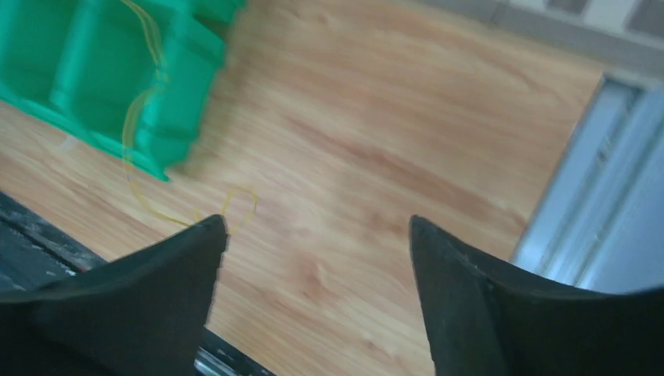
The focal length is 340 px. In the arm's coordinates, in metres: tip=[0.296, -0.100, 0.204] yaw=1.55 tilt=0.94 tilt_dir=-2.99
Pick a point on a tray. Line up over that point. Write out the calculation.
Tray: pixel (94, 70)
Going straight down, the gripper lands at: (370, 211)
Offset right in the picture ≈ -0.289 m
Offset up in the picture ≈ 0.153 m
Picture right, in the arm's axes = (cos(yaw), sin(yaw)) = (cos(1.55), sin(1.55)) = (0.021, 1.000)
Picture up, in the arm's axes = (-sin(yaw), cos(yaw)) = (-1.000, 0.021)
Move = offset right * picture right + offset up * picture up = -0.289 * (0.021, 1.000) + 0.153 * (-1.000, 0.021) = (-0.159, -0.286) m
Goal = tip + move = (0.296, -0.100) + (-0.159, -0.286) = (0.137, -0.386) m
Length of the move = sqrt((-0.159)^2 + (-0.286)^2) = 0.327 m
Already lined up (within 0.02 m)? 0.327 >= 0.02, so no
